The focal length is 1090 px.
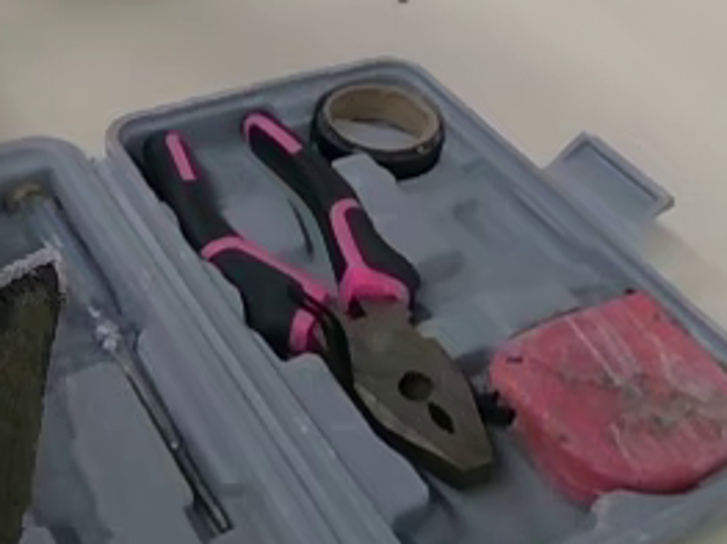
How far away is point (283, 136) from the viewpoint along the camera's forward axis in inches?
13.33

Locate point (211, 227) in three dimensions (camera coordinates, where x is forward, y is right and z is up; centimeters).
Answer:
(30.7, -4.3, 1.3)

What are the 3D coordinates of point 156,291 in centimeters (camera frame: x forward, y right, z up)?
(28.2, -5.4, -0.5)

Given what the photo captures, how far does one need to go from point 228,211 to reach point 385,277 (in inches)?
2.18

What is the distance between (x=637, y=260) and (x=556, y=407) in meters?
0.065

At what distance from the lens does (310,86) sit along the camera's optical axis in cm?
36.8

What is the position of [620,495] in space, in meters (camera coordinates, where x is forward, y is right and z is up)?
(0.250, 0.058, -0.051)

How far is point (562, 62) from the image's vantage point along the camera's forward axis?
1.415 ft

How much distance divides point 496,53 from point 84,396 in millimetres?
240

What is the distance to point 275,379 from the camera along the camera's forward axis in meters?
0.263

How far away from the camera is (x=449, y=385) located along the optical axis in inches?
10.53

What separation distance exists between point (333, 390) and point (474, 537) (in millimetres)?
49

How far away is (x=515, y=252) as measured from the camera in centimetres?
31.6

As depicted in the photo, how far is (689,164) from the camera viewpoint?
1.254 feet

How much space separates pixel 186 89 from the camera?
390mm

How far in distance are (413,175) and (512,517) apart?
0.426 feet

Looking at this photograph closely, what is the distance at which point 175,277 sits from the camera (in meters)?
0.288

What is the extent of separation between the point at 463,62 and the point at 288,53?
68 millimetres
